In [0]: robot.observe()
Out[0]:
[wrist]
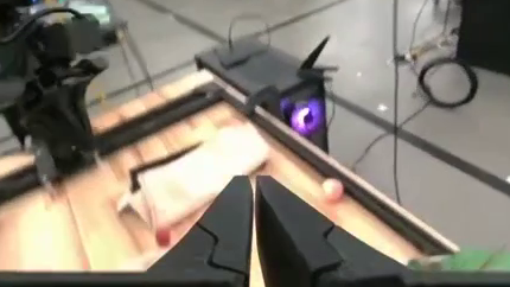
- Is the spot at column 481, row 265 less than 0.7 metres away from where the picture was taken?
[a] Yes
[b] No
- a
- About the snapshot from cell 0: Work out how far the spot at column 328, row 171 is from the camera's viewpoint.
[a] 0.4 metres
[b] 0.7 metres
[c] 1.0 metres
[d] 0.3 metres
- b
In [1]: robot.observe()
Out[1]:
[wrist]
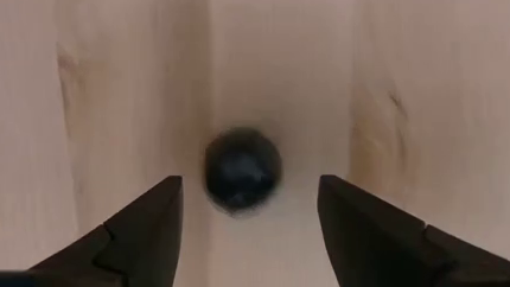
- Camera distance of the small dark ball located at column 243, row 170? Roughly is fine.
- 0.1 metres
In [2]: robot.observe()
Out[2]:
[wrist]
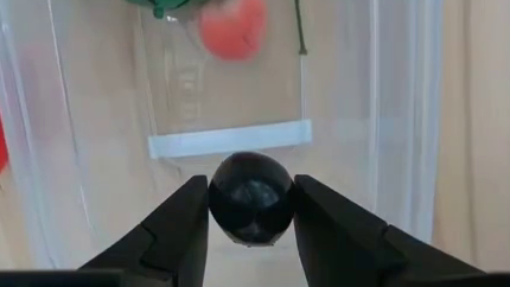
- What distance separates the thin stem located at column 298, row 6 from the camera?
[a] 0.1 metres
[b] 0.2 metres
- b
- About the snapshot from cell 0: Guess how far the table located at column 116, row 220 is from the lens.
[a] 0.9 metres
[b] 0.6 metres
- b
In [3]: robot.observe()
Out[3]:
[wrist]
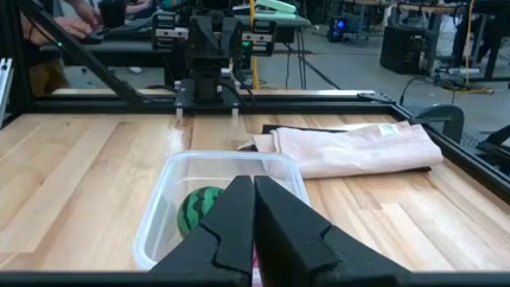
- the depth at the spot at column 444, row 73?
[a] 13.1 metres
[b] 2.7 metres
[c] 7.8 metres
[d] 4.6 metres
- d
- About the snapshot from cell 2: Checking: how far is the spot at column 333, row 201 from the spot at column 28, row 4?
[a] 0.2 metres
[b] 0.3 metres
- a
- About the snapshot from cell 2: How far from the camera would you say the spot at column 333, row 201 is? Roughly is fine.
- 0.1 metres
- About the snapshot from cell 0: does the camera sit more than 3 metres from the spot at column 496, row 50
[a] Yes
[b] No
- b
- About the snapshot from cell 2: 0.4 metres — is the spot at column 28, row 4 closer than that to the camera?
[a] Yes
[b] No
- a
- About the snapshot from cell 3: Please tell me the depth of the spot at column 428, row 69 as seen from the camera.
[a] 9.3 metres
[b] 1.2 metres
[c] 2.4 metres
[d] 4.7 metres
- d
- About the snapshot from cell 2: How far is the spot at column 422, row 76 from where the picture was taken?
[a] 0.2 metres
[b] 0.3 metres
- a
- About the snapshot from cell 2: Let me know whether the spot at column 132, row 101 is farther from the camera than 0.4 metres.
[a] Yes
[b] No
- b
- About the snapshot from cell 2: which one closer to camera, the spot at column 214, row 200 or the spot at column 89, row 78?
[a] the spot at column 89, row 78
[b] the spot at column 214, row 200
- b
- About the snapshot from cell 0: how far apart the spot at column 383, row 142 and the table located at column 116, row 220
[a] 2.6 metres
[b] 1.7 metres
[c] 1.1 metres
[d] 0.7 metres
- b
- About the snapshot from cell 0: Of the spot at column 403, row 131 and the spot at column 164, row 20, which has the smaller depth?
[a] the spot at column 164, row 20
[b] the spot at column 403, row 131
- b
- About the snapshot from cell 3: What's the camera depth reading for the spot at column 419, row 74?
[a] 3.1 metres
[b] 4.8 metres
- b
